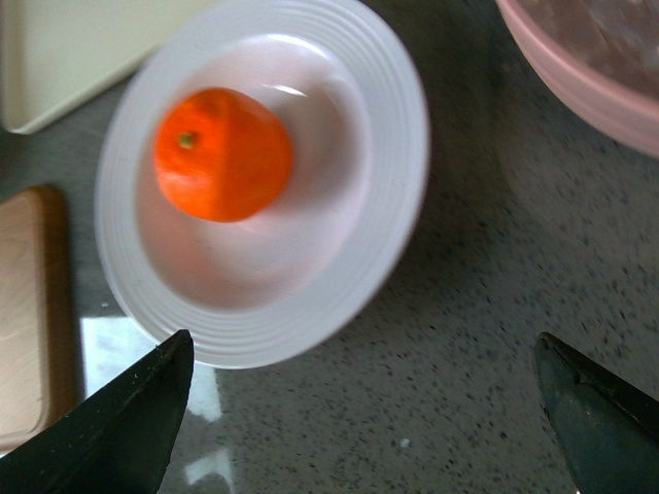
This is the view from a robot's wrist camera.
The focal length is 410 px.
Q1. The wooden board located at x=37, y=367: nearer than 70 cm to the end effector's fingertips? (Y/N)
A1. Y

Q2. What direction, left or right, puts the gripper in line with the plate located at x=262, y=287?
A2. That's left.

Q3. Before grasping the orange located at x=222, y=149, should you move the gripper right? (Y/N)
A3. N

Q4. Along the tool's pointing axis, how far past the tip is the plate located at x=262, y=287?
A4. The plate located at x=262, y=287 is 117 mm ahead.

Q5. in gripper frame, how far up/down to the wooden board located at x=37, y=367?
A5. Go 167 mm down.

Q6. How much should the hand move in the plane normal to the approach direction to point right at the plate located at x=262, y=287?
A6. Shift 47 mm left and 65 mm down.

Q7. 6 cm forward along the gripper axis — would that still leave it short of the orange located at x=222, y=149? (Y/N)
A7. Y

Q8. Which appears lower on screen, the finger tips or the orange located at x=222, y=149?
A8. In the picture, the finger tips appear lower than the orange located at x=222, y=149.

